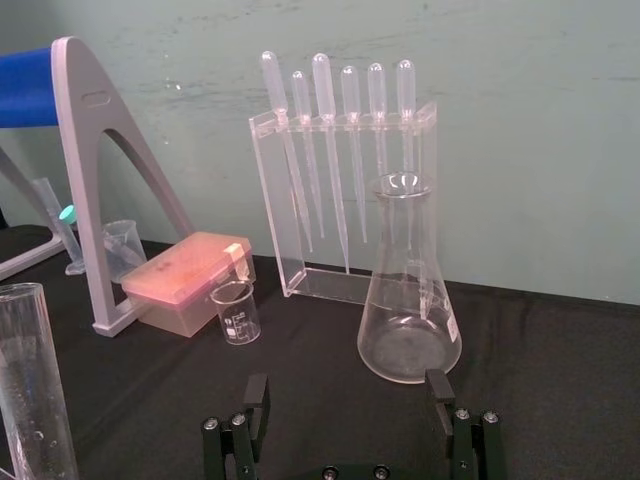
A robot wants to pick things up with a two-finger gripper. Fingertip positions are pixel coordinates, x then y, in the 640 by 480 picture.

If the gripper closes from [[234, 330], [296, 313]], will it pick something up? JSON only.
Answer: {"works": false, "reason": "finger_hits_object"}

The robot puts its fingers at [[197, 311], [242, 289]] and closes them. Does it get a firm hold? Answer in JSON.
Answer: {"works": false, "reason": "misses"}

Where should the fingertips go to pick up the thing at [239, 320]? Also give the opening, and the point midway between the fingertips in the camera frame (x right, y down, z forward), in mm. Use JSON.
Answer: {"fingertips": [[208, 326], [270, 307]], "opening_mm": 60, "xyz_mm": [-80, 67, 377]}

